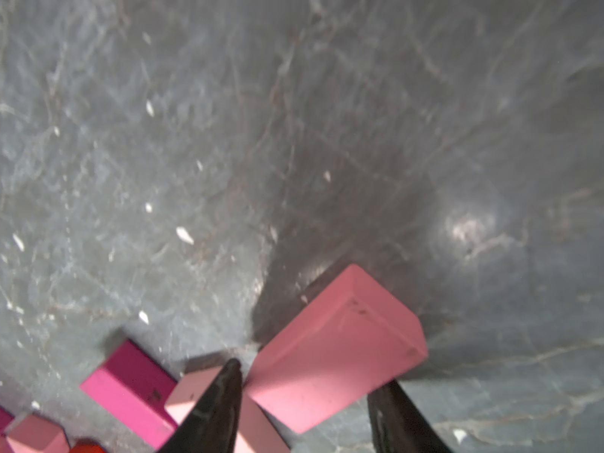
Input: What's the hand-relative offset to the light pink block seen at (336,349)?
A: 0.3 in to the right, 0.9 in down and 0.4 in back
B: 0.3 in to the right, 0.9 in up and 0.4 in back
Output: B
